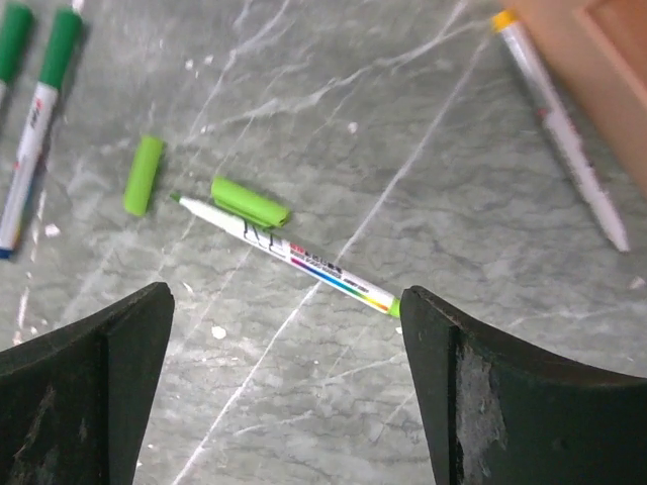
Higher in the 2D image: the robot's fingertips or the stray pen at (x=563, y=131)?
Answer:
The stray pen at (x=563, y=131) is higher in the 2D image.
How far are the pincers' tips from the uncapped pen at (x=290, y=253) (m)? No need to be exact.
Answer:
It's 0.08 m.
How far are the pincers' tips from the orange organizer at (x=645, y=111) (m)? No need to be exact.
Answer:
It's 0.16 m.
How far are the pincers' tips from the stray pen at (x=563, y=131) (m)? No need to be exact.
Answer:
It's 0.16 m.
